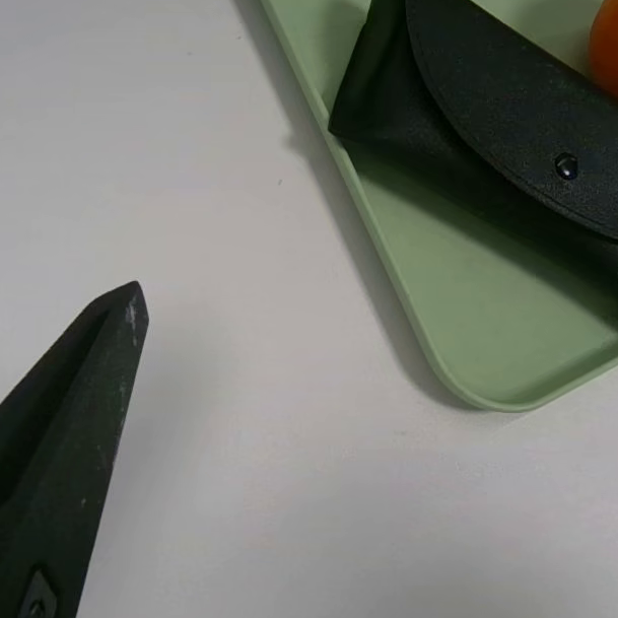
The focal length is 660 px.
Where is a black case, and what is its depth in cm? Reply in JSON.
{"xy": [465, 104], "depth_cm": 23.0}
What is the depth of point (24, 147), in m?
0.23
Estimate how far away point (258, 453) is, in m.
0.23
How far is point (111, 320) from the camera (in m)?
0.11
